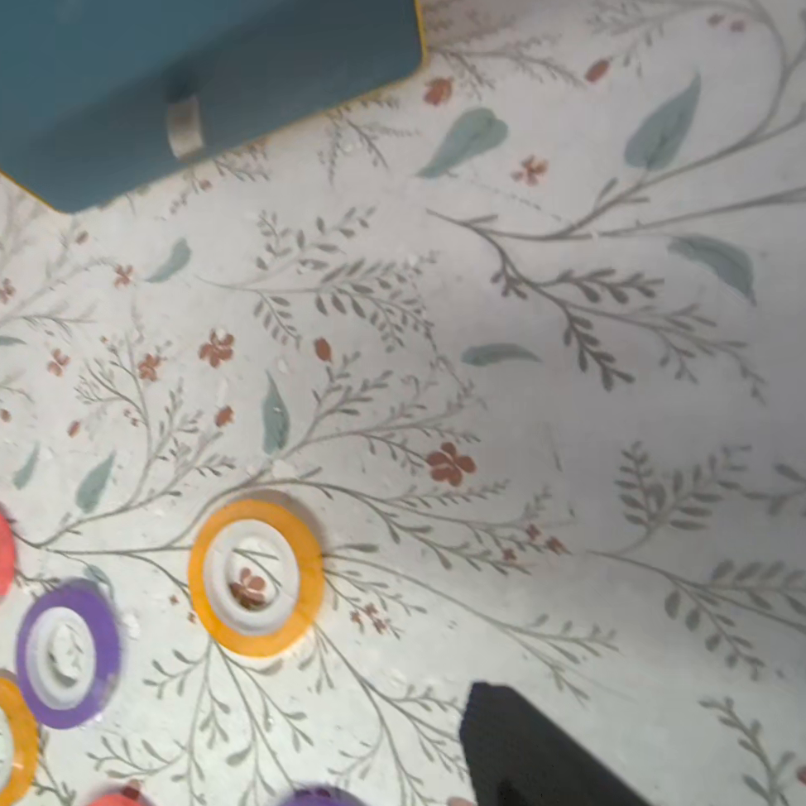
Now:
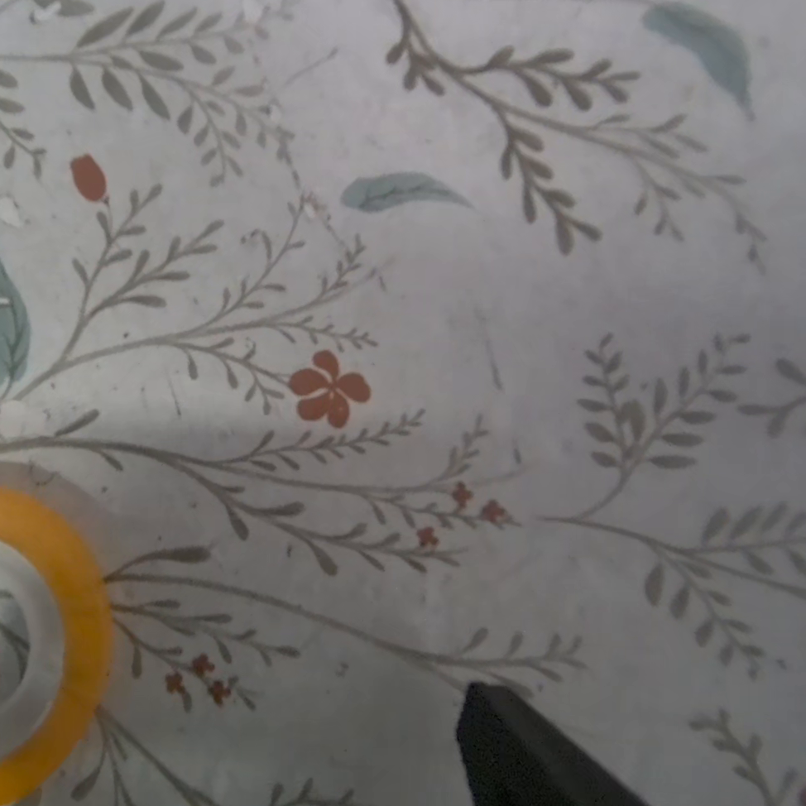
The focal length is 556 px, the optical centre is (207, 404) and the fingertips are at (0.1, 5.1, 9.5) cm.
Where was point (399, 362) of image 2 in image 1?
[494, 451]
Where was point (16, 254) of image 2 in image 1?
[285, 387]
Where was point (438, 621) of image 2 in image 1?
[514, 605]
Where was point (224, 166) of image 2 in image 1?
[394, 342]
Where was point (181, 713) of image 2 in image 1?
[358, 634]
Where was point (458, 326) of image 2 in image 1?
[533, 432]
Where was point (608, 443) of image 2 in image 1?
[637, 509]
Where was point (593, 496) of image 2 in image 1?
[626, 542]
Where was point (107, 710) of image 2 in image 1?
[319, 625]
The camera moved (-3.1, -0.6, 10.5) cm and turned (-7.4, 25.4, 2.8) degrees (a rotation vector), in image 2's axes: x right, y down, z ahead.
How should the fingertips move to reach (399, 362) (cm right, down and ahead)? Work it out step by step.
In image 1: (494, 451)
Lens distortion: small
With the camera's turn undone = (494, 451) rotated by (7.4, -25.4, -2.8) degrees = (225, 370)
Parallax in x = 225 - 399 = -174 px
Pixels from centre = 225 - 207 = 18 px
Depth = (focal length * move right - pixels from centre * move ahead) / parallax = (556 * (-3.1) - 18 * 10.5) / (-174) = (-1723.6 - 189) / (-174) = -1912.6 / (-174) = 11.0 cm
Right of the camera = (x - centre x) * depth / focal length = (399 - 207) * 11.0 / 556 = 3.8 cm
Down from the camera = (y - centre y) * depth / focal length = (362 - 404) * 11.0 / 556 = -0.8 cm
From the fingertips = (right, down, depth) - fingertips = (3.8, -0.8, 11.0) - (0.1, 5.1, 9.5) = (3.7, -5.9, 1.5) cm
Between the fingers? no
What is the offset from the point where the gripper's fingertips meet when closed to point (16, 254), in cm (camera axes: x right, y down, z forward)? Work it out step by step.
In image 1: (285, 387)
Lens distortion: small, but non-square pixels can throw off triangulation
Estimated depth ≈ 11.5 cm
Right of the camera ≈ -3.9 cm
Down from the camera ≈ -2.9 cm
From the fingertips = (right, down, depth) - fingertips = (-3.9, -2.9, 11.5) - (0.1, 5.1, 9.5) = (-4.0, -8.0, 2.0) cm
Between the fingers? no
